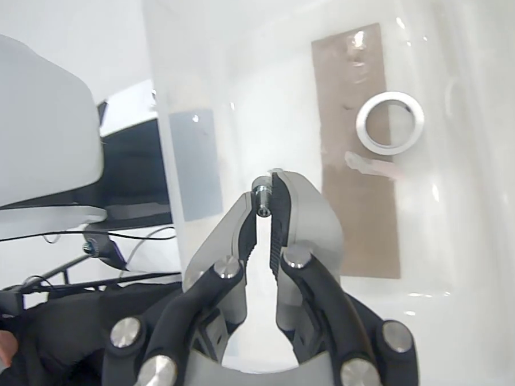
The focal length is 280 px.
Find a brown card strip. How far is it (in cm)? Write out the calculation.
Pixel: (361, 224)
Endpoints: (345, 32), (366, 276)
Apparent span = √((366 - 345)² + (276 - 32)²) = 245 px
Real span ≈ 21.4 cm
Distance from the camera = focal length × real span / apparent span = 280 × 21.4 / 245 = 24.5 cm
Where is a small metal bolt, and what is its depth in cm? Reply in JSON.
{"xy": [262, 200], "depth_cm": 12.3}
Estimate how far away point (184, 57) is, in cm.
24.3
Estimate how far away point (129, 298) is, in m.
0.76
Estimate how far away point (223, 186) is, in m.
0.29
